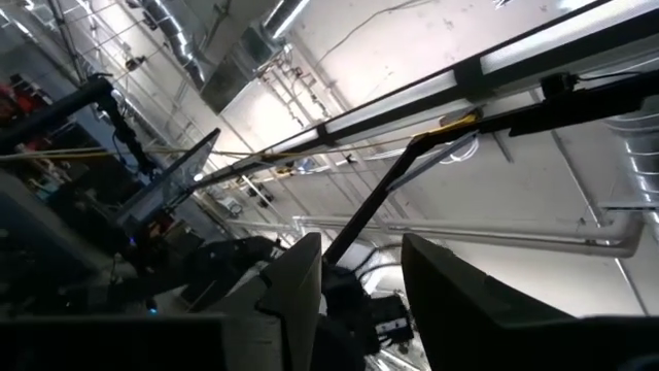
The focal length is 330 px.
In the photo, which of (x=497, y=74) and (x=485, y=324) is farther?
(x=497, y=74)

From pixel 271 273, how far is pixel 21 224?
1.14 metres

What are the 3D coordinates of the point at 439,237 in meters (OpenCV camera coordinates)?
(1.137, 0.520, 3.548)

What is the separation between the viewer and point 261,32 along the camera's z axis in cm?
300.7

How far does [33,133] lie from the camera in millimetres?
998

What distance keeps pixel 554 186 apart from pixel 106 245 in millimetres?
2864

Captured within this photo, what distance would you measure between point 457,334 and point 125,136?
1411 millimetres

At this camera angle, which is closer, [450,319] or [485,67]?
[450,319]

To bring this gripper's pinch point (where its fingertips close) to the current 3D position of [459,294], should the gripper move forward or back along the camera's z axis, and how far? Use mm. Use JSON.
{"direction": "back", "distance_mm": 42}

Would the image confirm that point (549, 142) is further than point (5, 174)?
Yes

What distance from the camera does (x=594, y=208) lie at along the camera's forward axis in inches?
95.35

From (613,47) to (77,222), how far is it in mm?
1857

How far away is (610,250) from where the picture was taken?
2.29 m

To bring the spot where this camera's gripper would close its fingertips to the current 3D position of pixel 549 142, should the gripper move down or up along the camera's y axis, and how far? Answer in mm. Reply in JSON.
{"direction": "up", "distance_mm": 348}

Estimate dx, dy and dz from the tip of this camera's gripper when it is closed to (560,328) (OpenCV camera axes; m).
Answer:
(0.019, -0.001, -0.067)

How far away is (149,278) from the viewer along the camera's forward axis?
667mm

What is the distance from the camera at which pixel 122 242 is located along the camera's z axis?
1240 millimetres

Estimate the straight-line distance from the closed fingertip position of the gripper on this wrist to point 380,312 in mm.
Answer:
426

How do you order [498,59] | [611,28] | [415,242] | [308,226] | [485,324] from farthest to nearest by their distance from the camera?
1. [308,226]
2. [498,59]
3. [611,28]
4. [415,242]
5. [485,324]

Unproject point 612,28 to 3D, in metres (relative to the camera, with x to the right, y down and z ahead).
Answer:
(0.829, -0.475, 0.978)

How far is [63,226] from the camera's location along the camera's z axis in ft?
3.42

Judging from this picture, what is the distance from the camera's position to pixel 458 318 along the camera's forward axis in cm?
6.8

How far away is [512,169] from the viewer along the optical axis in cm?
269.8

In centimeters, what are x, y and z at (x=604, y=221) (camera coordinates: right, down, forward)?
(200.1, 23.7, 242.1)

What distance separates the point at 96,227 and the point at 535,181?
285.9 centimetres

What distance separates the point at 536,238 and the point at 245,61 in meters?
3.09

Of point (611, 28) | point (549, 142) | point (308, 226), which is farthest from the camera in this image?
point (308, 226)
